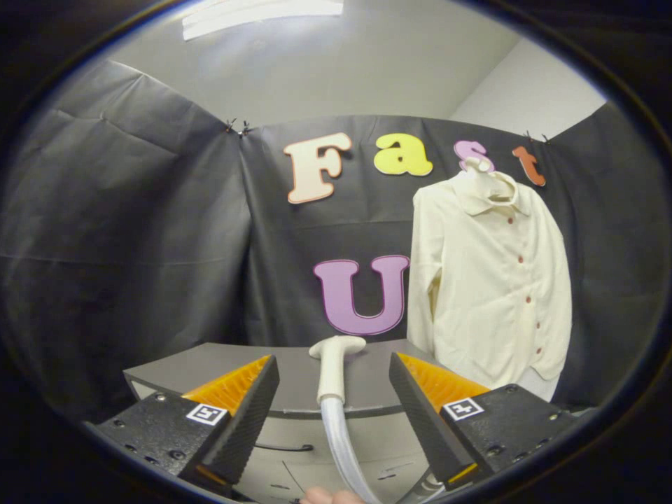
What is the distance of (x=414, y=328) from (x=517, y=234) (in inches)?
12.99

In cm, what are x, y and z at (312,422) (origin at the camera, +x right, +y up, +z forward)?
(-2.7, -22.0, 18.8)

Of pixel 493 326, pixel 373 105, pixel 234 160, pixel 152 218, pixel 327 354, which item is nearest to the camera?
pixel 327 354

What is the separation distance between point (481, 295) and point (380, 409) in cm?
29.7

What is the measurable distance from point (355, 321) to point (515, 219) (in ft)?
1.963

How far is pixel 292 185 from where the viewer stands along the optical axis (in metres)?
0.812

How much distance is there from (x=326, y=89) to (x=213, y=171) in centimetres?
176.4

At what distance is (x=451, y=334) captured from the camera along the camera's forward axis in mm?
340

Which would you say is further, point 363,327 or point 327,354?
point 363,327

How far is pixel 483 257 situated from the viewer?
14.85 inches

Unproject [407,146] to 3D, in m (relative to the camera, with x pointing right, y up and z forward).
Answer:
(0.296, 0.511, 0.838)

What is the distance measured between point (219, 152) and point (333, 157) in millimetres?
446

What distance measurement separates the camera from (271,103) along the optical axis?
169.6 cm

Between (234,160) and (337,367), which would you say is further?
(234,160)

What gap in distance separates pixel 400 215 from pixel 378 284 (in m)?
0.288

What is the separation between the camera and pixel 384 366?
0.320m

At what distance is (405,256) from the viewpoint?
2.432ft

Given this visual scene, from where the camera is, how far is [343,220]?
2.574 feet

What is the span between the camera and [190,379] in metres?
0.244

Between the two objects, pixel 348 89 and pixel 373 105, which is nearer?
pixel 348 89

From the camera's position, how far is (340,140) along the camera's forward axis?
2.717 ft

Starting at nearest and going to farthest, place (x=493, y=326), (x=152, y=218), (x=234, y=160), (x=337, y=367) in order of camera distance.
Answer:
(x=337, y=367) < (x=493, y=326) < (x=152, y=218) < (x=234, y=160)

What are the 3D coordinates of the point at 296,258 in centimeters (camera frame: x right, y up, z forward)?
(-13.5, -2.5, 77.5)
